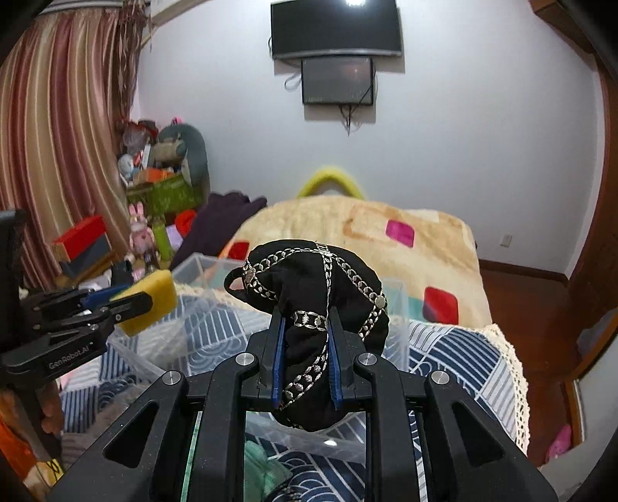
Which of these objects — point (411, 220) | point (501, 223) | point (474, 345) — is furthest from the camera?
point (501, 223)

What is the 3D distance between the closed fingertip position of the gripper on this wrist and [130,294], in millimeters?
156

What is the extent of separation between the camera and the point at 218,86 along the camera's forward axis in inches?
48.81

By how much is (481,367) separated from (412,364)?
0.075 metres

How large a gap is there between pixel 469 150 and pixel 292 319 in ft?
4.904

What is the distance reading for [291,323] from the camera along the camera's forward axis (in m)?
0.109

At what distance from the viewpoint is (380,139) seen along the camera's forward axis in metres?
1.196

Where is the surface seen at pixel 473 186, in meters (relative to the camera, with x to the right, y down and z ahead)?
(1.045, -0.429, 1.139)

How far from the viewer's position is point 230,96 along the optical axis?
126.9cm

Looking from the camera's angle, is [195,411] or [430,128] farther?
[430,128]

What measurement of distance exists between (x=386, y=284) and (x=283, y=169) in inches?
54.97

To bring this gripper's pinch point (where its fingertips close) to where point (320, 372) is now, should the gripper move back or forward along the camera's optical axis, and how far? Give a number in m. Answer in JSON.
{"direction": "back", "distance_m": 0.036}

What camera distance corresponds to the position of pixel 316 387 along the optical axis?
9.0 cm

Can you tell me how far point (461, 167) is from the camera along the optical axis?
111.3cm

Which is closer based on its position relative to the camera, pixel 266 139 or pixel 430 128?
pixel 430 128

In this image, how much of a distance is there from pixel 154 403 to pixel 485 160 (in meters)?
1.617

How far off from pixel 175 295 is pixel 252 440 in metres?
0.149

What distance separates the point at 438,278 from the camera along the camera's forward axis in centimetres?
49.2

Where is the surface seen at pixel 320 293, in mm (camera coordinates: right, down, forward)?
(9, 18, 114)

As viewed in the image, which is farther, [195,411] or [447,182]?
[447,182]

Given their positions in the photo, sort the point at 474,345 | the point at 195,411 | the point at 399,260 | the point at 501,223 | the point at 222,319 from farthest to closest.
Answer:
the point at 501,223
the point at 399,260
the point at 222,319
the point at 474,345
the point at 195,411

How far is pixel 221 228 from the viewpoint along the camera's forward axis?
2.340 ft

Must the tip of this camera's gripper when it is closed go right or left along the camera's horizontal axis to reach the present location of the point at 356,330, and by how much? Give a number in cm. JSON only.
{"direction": "right", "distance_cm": 2.6}

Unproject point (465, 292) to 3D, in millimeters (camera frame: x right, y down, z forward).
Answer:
(381, 84, 462)

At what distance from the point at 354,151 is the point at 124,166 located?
167.8 cm

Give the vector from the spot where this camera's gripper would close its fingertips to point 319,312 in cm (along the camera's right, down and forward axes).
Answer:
(0.7, -1.1, -2.0)

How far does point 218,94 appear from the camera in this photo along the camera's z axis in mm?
1274
